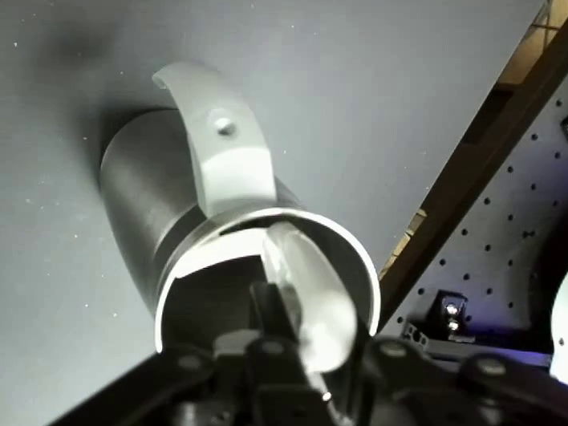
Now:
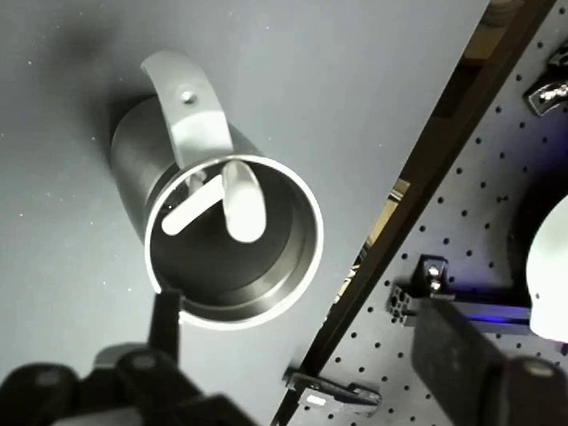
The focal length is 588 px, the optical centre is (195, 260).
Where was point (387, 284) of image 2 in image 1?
[400, 321]
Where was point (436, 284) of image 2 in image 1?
[453, 324]
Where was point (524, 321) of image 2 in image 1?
[543, 368]
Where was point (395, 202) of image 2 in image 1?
[413, 231]
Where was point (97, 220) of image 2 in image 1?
[82, 233]
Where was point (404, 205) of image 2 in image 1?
[421, 237]
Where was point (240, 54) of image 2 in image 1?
[260, 54]
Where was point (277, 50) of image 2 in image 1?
[301, 54]
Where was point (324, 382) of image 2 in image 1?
hidden
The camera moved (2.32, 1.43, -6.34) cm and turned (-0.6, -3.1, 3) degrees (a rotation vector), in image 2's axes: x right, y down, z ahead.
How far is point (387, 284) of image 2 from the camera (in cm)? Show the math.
Same point in image 1: (400, 321)
Lens distortion: small
With the camera's turn undone = (400, 321) rotated by (0.6, 3.1, -3) degrees = (439, 304)
Parallax in x = 439 - 387 = 52 px
Pixels from centre = 439 - 195 = 244 px
Depth = (focal length × move right - pixels from centre × move ahead) / parallax = (588 × 2.32 - 244 × (-6.34)) / 52 = (1364.16 - (-1546.96)) / 52 = 2911.12 / 52 = 56.0 cm
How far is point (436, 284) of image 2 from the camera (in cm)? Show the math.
Same point in image 1: (453, 324)
Lens distortion: small
With the camera's turn undone = (453, 324) rotated by (0.6, 3.1, -3) degrees = (495, 305)
Parallax in x = 495 - 436 = 59 px
Pixels from centre = 495 - 195 = 300 px
Depth = (focal length × move right - pixels from centre × move ahead) / parallax = (588 × 2.32 - 300 × (-6.34)) / 59 = (1364.16 - (-1902)) / 59 = 3266.16 / 59 = 55.4 cm
